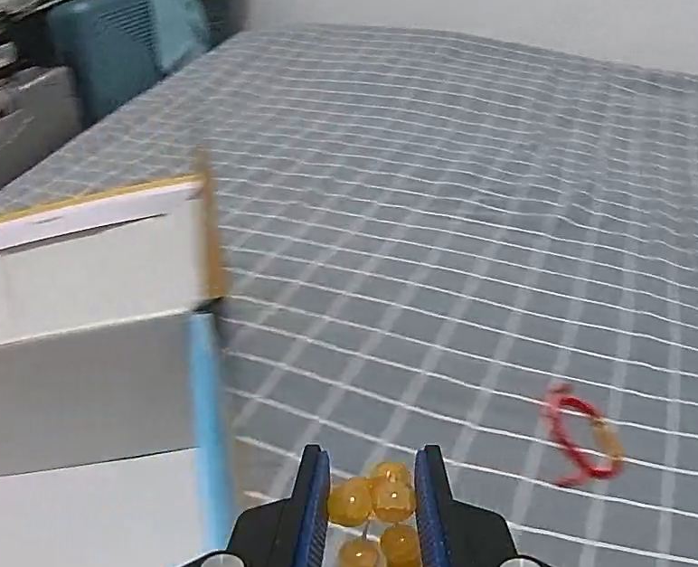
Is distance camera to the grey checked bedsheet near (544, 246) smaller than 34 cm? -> No.
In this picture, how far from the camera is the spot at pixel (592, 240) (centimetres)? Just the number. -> 59.0
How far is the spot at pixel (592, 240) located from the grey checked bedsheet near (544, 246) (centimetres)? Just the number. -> 6.5
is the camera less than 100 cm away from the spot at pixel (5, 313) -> Yes.
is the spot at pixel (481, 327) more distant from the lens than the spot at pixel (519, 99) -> No.
